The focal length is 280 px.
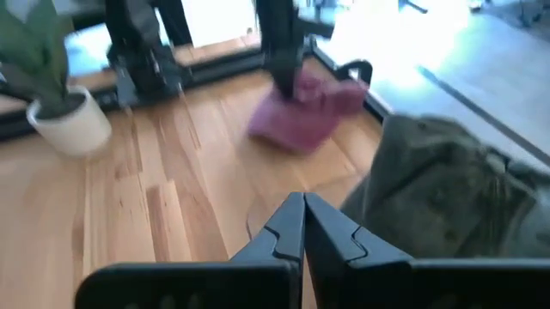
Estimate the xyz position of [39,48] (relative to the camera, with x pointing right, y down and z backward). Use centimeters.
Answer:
(-34.2, -15.3, -39.2)

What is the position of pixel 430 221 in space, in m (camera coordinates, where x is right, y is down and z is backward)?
(0.129, 0.057, -0.237)

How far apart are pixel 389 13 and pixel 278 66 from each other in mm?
3085

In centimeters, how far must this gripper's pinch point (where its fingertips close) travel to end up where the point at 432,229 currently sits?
18.0

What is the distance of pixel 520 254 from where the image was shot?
0.200 meters

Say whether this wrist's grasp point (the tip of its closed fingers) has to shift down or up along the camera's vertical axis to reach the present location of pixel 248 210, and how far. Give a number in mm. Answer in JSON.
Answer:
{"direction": "down", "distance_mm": 61}

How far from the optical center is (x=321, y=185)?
0.422 meters

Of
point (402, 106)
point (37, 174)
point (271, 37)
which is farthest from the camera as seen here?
point (402, 106)

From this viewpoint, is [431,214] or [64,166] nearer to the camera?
[431,214]

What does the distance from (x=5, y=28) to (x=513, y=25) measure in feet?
11.578

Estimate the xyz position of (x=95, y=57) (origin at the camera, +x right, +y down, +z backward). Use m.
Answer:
(-0.470, -0.251, -0.704)

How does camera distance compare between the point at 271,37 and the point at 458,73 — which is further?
the point at 458,73

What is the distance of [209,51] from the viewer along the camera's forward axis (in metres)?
0.685

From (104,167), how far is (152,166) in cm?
8.5

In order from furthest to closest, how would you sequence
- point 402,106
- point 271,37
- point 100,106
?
1. point 402,106
2. point 100,106
3. point 271,37

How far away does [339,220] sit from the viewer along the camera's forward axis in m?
0.079

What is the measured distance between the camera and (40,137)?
1.725 ft

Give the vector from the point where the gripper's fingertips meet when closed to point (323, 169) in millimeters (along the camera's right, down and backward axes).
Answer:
(60, 3, -333)

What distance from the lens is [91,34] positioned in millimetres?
789

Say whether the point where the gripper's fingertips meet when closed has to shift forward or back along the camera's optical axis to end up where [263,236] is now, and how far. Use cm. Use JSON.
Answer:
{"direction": "back", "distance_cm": 4.0}

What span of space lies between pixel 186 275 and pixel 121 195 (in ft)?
1.515

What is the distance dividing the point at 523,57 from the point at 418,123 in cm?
281.8

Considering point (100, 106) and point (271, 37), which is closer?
point (271, 37)

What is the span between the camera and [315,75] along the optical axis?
612mm

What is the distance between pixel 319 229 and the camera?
78 mm

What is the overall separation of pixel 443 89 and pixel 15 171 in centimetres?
233.3

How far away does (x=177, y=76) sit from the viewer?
0.587m
